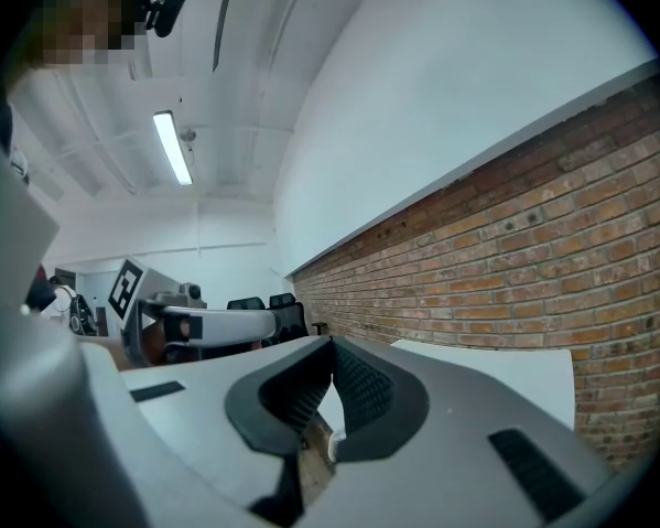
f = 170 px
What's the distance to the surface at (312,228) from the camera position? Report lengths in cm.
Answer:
150.7 centimetres from the camera.
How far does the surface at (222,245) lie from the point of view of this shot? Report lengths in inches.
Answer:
The depth is 104.0 inches.
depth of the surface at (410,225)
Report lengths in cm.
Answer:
76.5 centimetres, roughly.
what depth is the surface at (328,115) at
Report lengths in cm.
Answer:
It's 103.2 centimetres away.
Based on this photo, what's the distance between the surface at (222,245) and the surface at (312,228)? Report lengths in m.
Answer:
Roughly 2.073 metres.
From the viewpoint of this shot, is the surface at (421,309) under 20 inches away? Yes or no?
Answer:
No
